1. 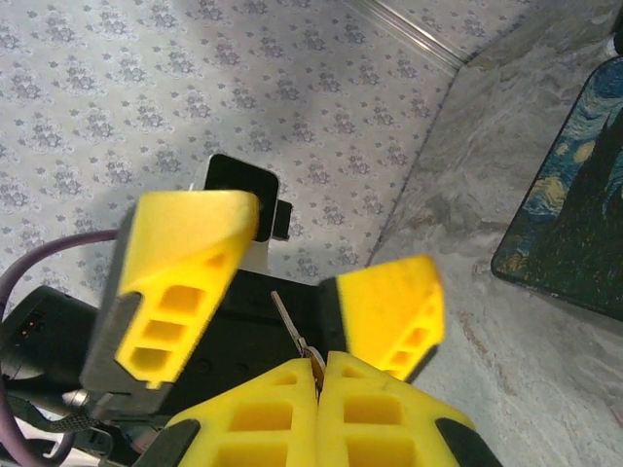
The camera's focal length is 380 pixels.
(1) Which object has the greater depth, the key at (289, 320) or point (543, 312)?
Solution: point (543, 312)
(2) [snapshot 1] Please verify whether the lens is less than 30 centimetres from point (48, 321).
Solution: yes
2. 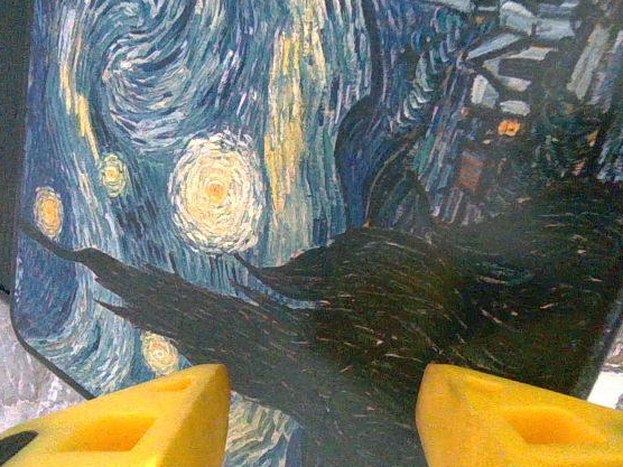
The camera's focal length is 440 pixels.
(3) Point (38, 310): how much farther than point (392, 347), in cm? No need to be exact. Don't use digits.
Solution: seven centimetres
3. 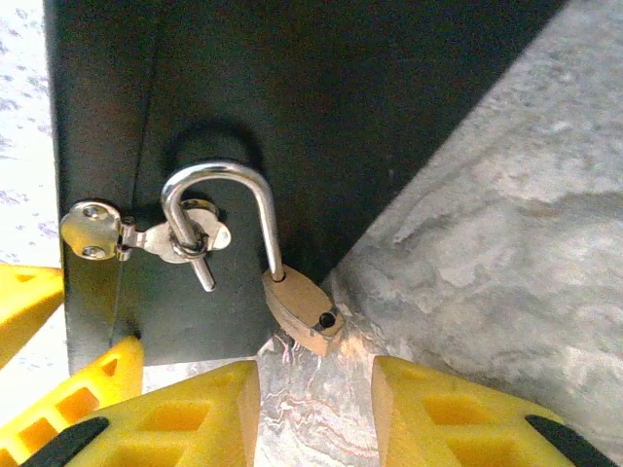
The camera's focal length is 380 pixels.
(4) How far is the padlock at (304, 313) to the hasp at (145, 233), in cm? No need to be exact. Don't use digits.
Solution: five centimetres
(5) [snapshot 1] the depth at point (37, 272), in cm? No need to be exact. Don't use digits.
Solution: sixty-one centimetres
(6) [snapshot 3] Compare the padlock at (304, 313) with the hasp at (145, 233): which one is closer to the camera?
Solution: the hasp
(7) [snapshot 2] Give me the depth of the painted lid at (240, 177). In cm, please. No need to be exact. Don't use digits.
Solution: eleven centimetres
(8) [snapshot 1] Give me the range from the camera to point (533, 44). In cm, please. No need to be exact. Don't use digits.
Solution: fifty-five centimetres
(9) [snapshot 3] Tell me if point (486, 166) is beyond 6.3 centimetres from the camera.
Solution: yes
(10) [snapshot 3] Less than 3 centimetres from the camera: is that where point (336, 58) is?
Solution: no
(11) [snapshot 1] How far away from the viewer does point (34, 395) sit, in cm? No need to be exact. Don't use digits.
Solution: eighteen centimetres
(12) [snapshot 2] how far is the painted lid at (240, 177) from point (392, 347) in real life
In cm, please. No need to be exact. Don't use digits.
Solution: six centimetres
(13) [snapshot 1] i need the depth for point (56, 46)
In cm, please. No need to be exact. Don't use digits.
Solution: sixty-six centimetres
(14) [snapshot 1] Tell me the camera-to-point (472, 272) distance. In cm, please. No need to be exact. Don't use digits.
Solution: forty-four centimetres
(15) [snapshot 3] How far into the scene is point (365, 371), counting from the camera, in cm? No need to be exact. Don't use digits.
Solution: twelve centimetres
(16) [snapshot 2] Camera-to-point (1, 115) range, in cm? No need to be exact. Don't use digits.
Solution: nineteen centimetres
